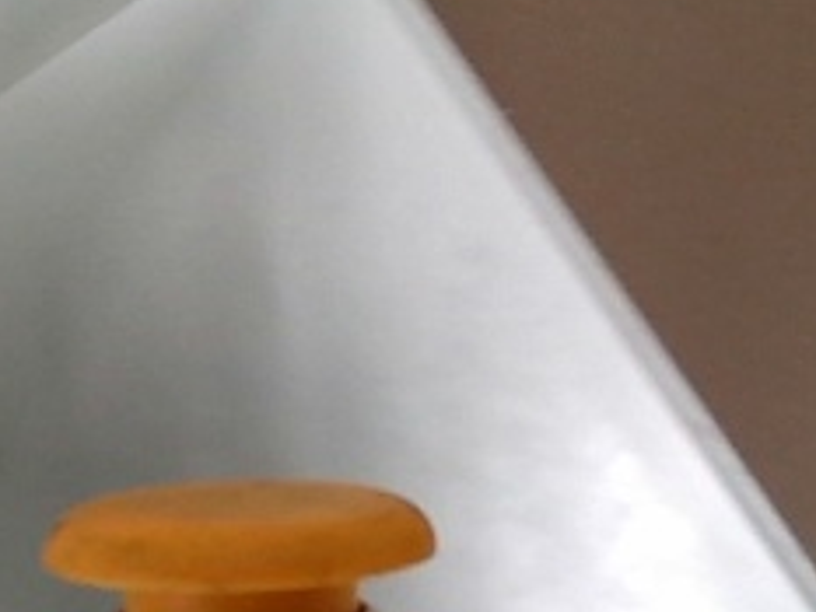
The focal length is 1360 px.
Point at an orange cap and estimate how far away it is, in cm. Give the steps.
Location: (236, 571)
Endpoints: (50, 570), (400, 570)
Size in pixels = 400 − 50 = 350 px
True size ≈ 3.7 cm
Distance = focal length × true size / size in pixels = 1360 × 3.7 / 350 = 14.4 cm
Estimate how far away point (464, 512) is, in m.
0.22
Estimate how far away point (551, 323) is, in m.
0.22
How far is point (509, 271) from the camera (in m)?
0.22
